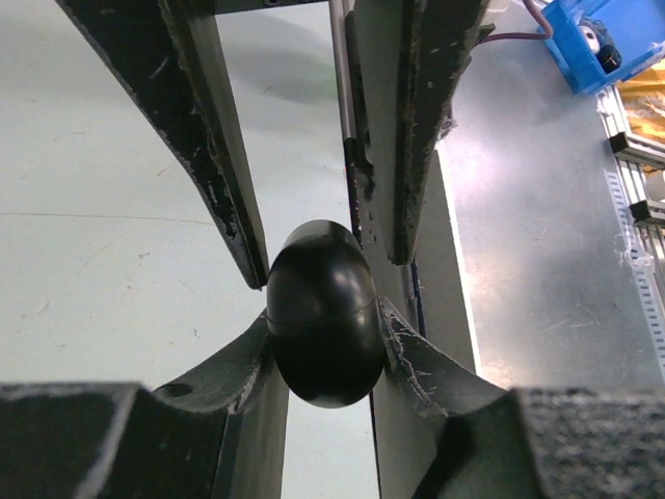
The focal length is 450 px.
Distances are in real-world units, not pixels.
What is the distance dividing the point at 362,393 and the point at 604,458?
4.7cm

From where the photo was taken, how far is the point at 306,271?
96mm

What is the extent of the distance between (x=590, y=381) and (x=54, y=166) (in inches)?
22.98

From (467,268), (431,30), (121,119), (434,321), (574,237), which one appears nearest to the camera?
(431,30)

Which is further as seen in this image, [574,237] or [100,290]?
[574,237]

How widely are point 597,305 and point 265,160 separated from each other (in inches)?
18.19

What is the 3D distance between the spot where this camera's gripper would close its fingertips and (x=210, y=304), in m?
0.220

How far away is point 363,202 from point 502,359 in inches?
8.66

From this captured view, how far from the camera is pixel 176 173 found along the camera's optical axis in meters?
0.366

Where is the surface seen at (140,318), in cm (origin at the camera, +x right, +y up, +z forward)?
(-13.7, -4.9, 32.0)

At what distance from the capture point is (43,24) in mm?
353

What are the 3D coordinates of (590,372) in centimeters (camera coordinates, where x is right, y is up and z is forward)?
(30.8, -14.7, 52.3)

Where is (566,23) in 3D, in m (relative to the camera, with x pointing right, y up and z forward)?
(0.360, 0.347, 0.675)

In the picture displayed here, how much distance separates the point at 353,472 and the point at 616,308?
444 millimetres

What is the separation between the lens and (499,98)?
0.609m

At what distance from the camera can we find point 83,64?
358mm

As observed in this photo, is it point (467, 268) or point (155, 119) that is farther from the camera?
point (467, 268)

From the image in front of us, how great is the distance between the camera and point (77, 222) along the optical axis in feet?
1.052

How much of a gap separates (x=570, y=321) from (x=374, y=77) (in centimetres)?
52.7

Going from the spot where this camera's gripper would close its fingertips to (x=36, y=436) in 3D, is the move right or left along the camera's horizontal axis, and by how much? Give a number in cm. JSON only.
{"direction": "left", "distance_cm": 2.2}

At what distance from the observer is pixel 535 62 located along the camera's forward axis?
68.4 cm

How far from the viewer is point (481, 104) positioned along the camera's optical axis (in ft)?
1.923

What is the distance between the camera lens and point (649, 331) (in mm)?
608

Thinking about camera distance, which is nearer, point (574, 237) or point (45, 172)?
point (45, 172)

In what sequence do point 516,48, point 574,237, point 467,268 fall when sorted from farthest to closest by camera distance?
point 516,48 > point 574,237 > point 467,268

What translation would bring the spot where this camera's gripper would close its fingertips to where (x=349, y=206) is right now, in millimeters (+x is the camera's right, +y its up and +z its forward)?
(16, 61, 289)

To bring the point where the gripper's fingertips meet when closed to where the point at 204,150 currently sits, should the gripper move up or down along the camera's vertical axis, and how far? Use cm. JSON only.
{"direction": "up", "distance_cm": 4.0}
